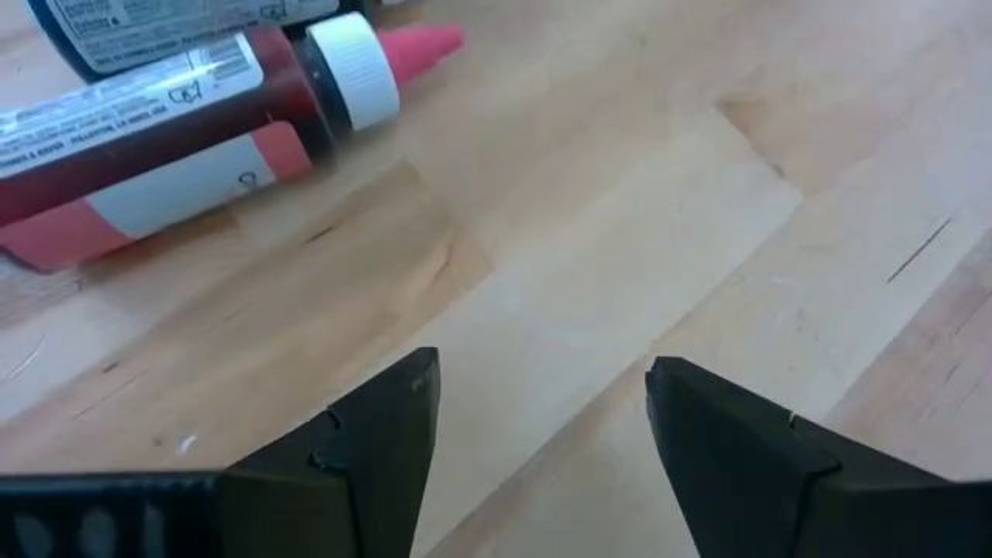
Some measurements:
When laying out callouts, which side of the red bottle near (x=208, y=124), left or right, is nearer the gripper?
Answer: right
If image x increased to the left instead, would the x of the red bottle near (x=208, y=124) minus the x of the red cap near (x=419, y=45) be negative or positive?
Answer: positive
